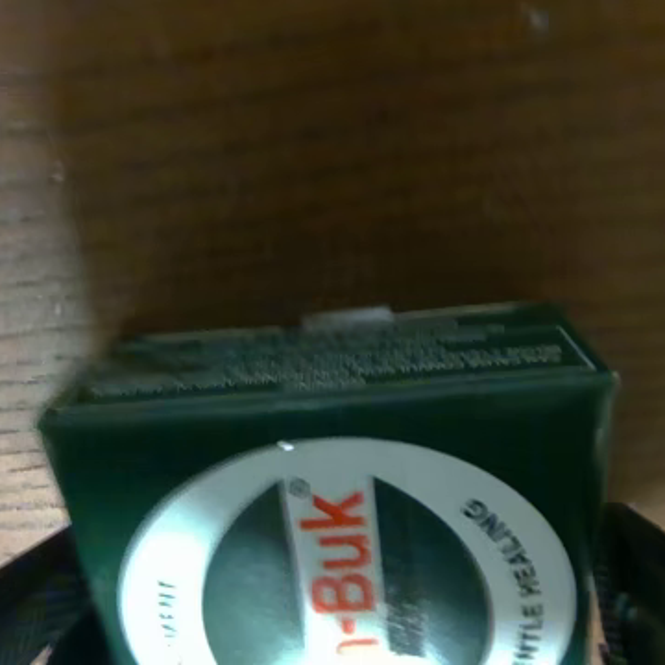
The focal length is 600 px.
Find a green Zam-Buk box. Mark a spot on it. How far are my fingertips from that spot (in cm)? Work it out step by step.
Where the fingertips would meet: pixel (364, 549), depth ≈ 9.5 cm
Green Zam-Buk box: pixel (331, 477), depth ≈ 6.3 cm
Forward = object depth − fingertip depth = 6.3 − 9.5 = -3.2 cm
Right of the fingertips ≈ -0.3 cm
Down from the fingertips ≈ -1.9 cm
Total distance = √(forward² + right² + down²) = √((-3.2)² + (-0.3)² + (-1.9)²) = 3.7 cm
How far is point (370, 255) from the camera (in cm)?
8.1
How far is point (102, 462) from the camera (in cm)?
6.4
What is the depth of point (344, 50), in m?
0.071
